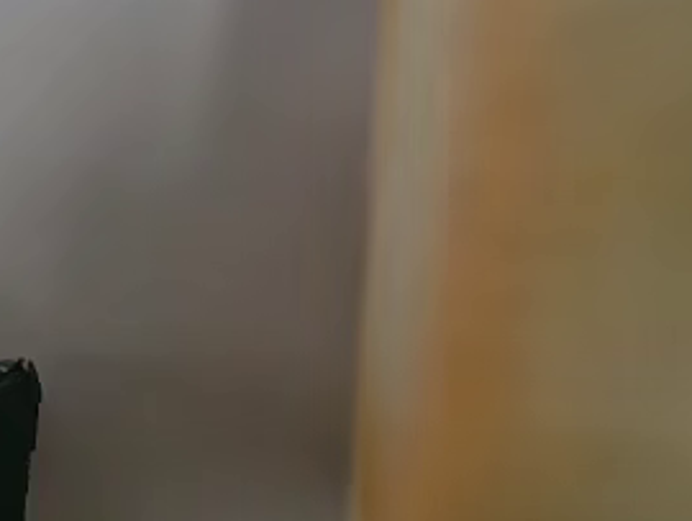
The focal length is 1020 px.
Guess how far point (x=588, y=393) is from the lens. Answer in millimetres. No need to be exact.
It's about 67 mm away.
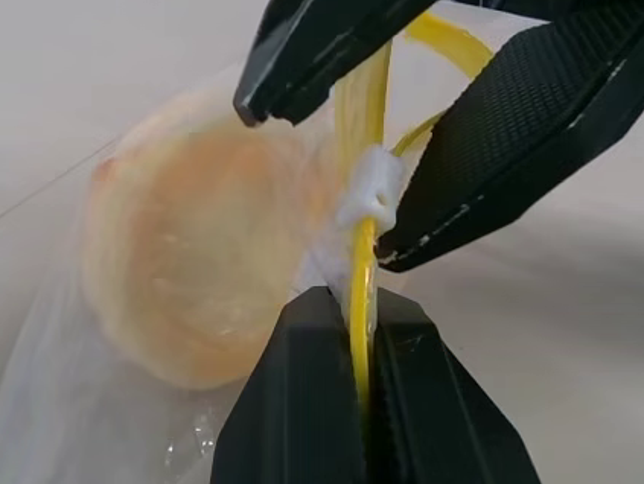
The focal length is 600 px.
Guess how far point (x=255, y=92) is from the lens. Answer in millimetres. No need to be exact.
It's about 73 mm away.
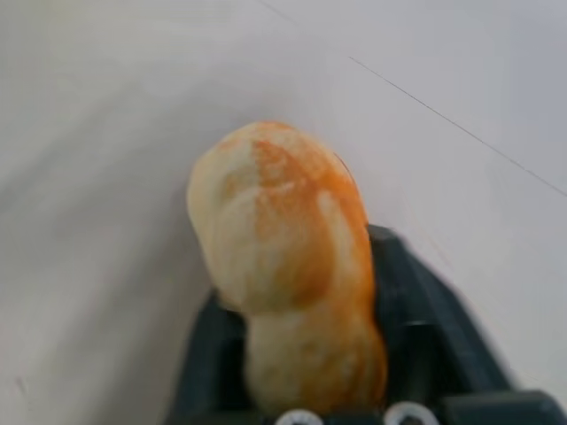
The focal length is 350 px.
Guess how far the orange snack @ (x=281, y=257) is from the lens. Answer in millimetres. No need to be exact.
It's about 60 mm away.
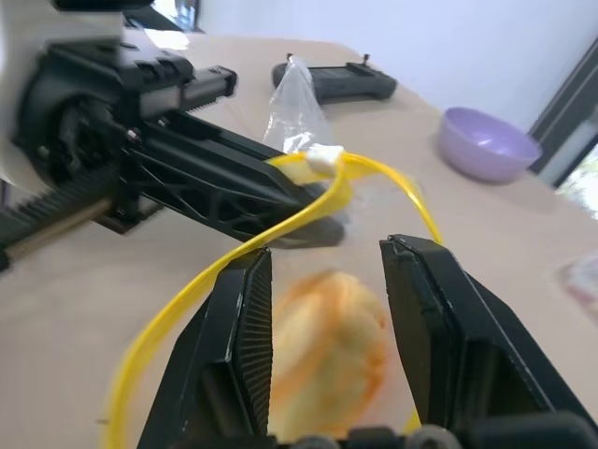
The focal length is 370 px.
Guess how far point (x=105, y=50) is from the lens. Answer in millimetres. No need to be exact.
It's about 111 mm away.
